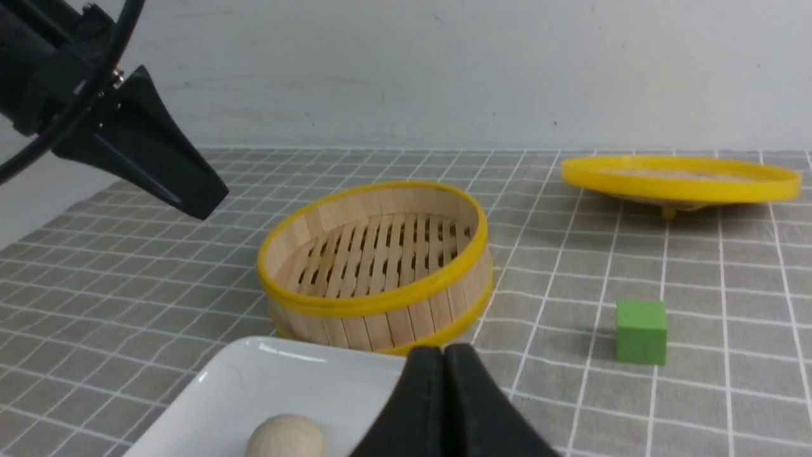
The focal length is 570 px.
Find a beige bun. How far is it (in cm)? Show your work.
Pixel: (284, 436)
Endpoints: (252, 435), (323, 435)
Apparent size = 323 - 252 = 71 px
True size ≈ 4.6 cm
Depth = focal length · true size / apparent size = 570 · 4.6 / 71 = 36.9 cm
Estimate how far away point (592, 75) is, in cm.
75.0
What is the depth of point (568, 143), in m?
0.81
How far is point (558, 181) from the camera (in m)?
0.73
